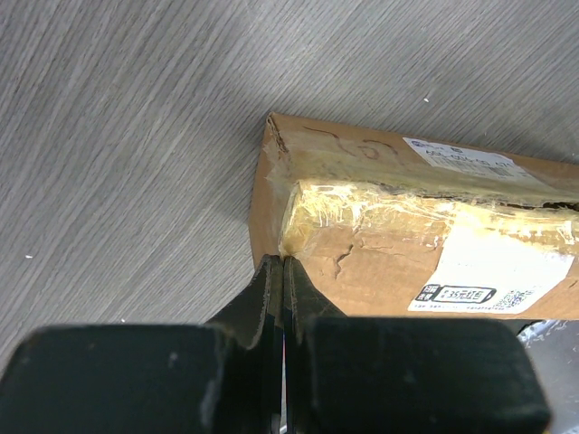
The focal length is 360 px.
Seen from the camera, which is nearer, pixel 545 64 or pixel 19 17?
pixel 19 17

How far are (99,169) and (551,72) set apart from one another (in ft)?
0.83

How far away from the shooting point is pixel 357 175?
13.6 cm

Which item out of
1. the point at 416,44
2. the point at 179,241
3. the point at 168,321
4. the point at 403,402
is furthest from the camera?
the point at 168,321

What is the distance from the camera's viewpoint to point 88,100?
163mm

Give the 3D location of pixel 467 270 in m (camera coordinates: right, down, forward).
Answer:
(0.083, 0.024, 0.165)

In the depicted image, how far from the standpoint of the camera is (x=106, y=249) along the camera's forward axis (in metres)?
0.21

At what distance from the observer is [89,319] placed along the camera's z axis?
9.43 inches

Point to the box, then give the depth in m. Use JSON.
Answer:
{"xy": [406, 243], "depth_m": 0.150}

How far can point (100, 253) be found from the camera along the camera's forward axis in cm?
21.1

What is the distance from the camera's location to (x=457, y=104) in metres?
0.20

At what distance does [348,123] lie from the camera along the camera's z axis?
0.634 feet

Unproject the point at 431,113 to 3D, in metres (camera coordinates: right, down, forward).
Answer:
(0.080, -0.059, 0.199)

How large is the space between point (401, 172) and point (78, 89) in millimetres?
148

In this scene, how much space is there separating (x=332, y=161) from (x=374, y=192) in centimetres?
2.1

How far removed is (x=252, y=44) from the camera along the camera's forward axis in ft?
0.53

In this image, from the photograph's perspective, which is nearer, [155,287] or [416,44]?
[416,44]

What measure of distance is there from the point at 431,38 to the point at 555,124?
108 mm
